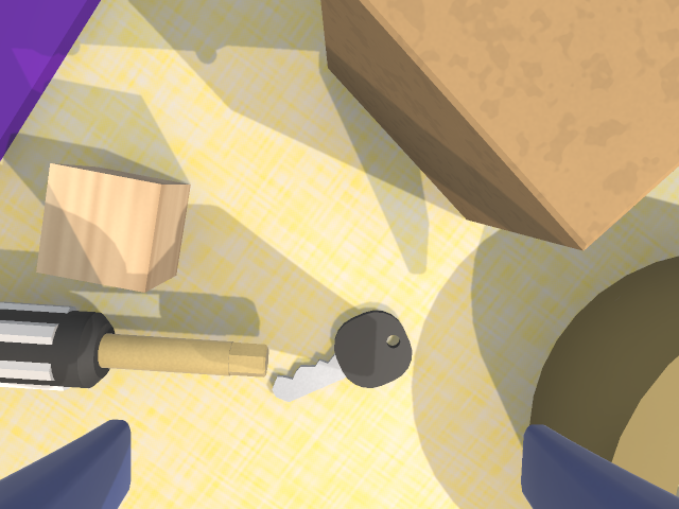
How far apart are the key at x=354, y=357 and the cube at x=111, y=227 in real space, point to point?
7.7 cm.
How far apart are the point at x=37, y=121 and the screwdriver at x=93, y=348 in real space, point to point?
6.8 cm.
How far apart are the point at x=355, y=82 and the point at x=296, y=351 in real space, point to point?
8.1 cm.
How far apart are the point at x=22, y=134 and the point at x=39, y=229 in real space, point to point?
2.8 cm.
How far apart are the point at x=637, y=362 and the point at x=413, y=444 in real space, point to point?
7.2 cm.
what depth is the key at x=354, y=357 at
16.8 cm.
